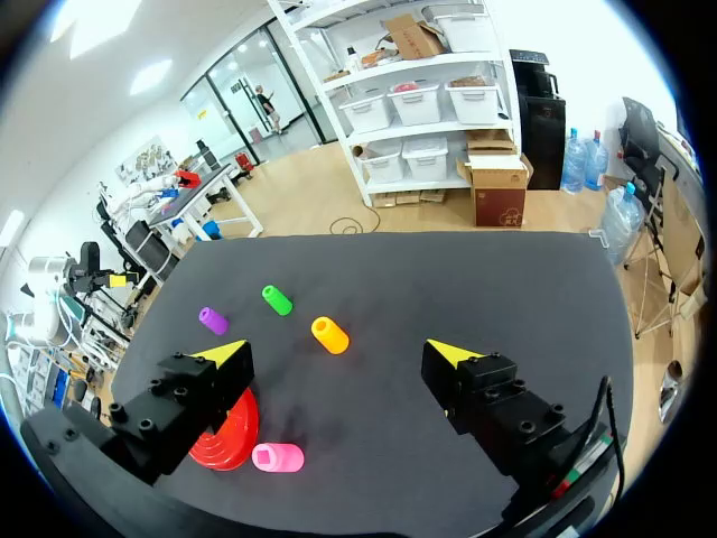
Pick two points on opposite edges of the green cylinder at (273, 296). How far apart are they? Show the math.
True span ~ 5.9 cm
Edges: (264, 287), (289, 312)
Span in pixels = sqrt((289 - 264)**2 + (312 - 287)**2) = 35 px
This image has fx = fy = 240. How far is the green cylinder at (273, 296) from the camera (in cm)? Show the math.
Depth = focal length * true span / span in pixels = 240 * 5.9 / 35 = 40.5 cm
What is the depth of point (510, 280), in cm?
27.6
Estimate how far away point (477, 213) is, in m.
1.338
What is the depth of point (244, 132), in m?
3.484
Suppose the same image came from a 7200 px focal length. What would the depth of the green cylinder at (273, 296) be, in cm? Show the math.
Depth = focal length * true span / span in pixels = 7200 * 5.9 / 35 = 1213.7 cm
